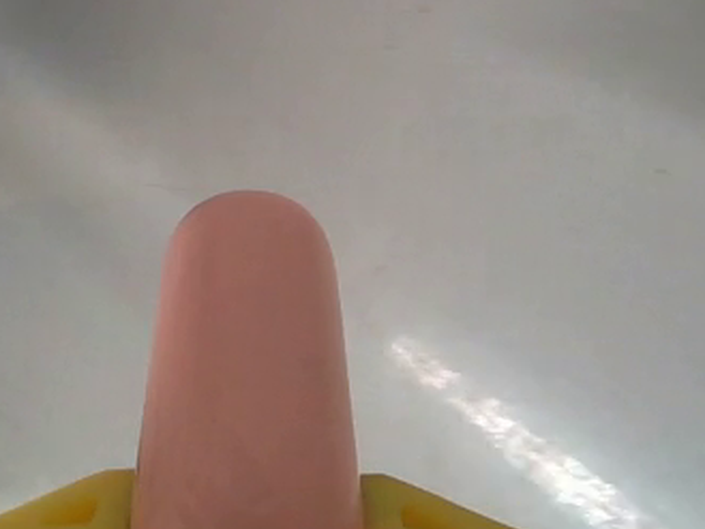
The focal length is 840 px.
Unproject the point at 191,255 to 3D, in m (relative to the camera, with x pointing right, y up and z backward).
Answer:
(-0.018, 0.001, -0.093)

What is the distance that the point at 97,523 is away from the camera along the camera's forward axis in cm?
7.7

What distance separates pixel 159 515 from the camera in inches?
2.82

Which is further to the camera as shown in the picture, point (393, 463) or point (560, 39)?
point (393, 463)

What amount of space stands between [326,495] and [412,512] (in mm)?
14

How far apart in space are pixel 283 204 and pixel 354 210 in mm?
111

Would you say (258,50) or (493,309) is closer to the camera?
(493,309)

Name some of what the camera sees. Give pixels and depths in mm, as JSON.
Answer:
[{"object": "case", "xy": [241, 414], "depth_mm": 77}]

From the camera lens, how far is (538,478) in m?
0.187

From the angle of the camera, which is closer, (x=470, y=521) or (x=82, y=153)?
(x=470, y=521)

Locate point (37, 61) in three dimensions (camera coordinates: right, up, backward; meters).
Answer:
(-0.119, 0.077, -0.301)

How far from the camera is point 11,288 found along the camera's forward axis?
337 millimetres

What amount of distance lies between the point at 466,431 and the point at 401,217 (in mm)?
51

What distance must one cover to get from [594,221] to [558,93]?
0.087 feet

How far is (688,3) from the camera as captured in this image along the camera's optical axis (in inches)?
6.04

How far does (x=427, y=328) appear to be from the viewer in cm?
20.0

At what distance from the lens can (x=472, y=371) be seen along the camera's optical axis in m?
0.194

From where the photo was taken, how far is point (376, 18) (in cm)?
19.7
